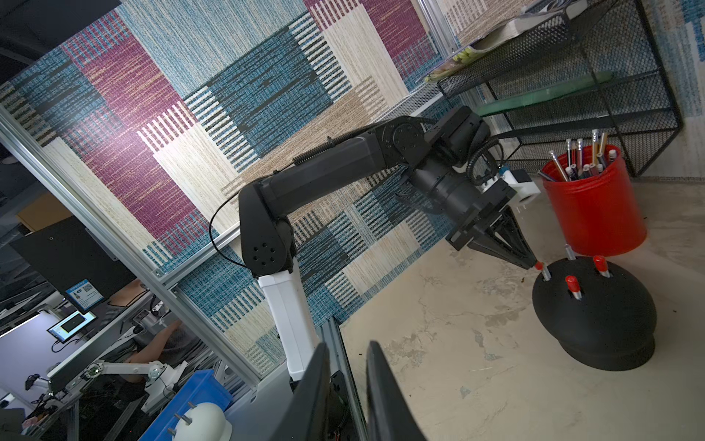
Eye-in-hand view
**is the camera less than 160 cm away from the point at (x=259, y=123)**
Yes.

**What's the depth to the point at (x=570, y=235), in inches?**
Close to 18.3 in.

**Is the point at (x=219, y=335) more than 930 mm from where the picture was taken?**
No.

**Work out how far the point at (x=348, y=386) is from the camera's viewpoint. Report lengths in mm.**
Roughly 72 mm from the viewpoint.

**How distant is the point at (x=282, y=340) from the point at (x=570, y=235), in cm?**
Approximately 54.5 cm.

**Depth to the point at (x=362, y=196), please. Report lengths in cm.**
About 76.6 cm from the camera.

